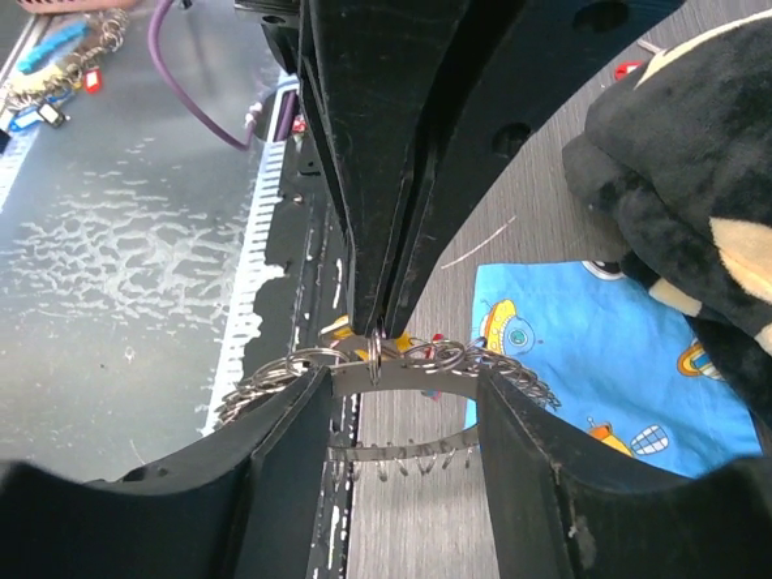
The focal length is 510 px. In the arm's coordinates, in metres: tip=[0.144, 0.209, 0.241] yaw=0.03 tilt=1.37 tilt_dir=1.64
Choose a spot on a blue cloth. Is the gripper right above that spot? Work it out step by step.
Blue cloth: at (633, 378)
Where the gripper would land: (465, 501)
Error right in the picture ≈ 0.122 m
Error up in the picture ≈ 0.078 m
Picture right, in the arm's axes = (cos(yaw), sin(yaw)) = (cos(0.03), sin(0.03)) = (1.000, 0.030)
Picture up, in the arm's axes = (-sin(yaw), cos(yaw)) = (-0.030, 1.000)
Move = error right · picture right + error up · picture up = 0.122 · (1.000, 0.030) + 0.078 · (-0.030, 1.000) = (0.120, 0.082) m
New position = tip + move = (0.144, 0.209) + (0.120, 0.082) = (0.264, 0.291) m
Length of the move = √(0.120² + 0.082²) = 0.145 m
Lined up (within 0.02 m)? 0.145 ≥ 0.02, so no
